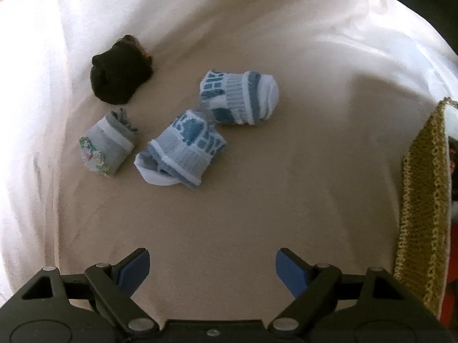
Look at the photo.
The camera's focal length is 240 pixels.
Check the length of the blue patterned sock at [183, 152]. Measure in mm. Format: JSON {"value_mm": 73}
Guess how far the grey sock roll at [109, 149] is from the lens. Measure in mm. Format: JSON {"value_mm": 216}
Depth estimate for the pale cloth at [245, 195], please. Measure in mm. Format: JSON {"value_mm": 218}
